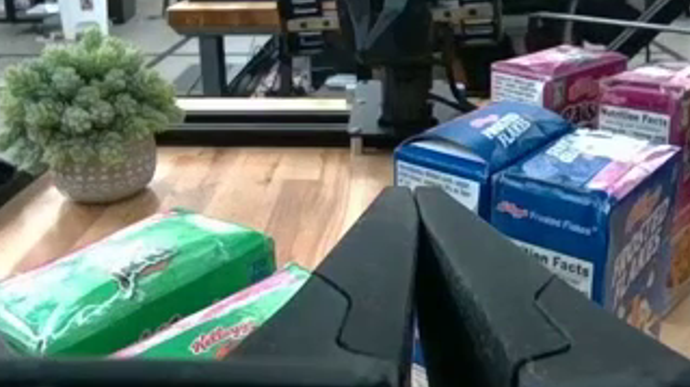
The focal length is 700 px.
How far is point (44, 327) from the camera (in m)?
0.16
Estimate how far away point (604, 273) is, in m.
0.23
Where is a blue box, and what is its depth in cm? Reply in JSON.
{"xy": [582, 210], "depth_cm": 22.5}
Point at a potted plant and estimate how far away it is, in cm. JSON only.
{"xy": [87, 104], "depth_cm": 57.5}
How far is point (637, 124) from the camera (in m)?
0.35
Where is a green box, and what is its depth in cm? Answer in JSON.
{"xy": [78, 308], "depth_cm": 16.5}
